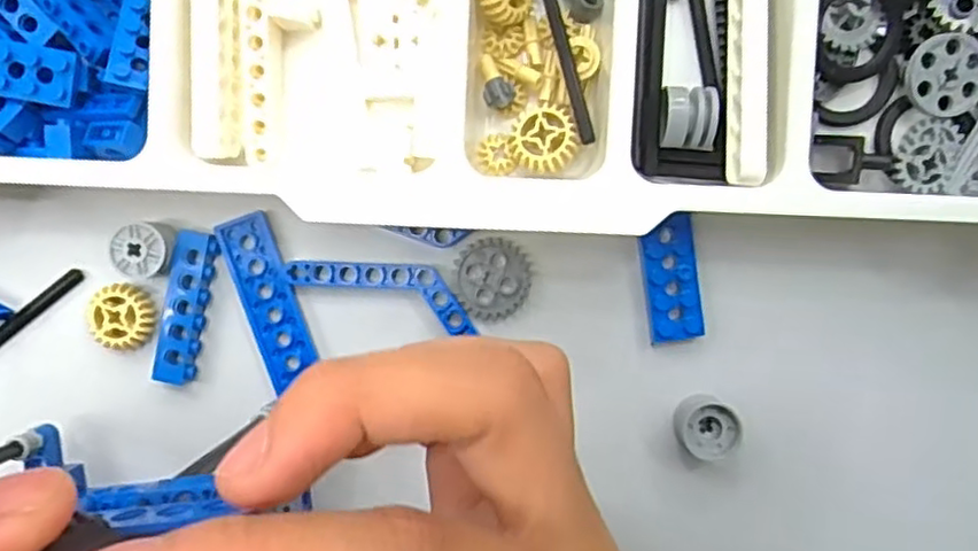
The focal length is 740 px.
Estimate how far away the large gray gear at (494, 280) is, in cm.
23.2
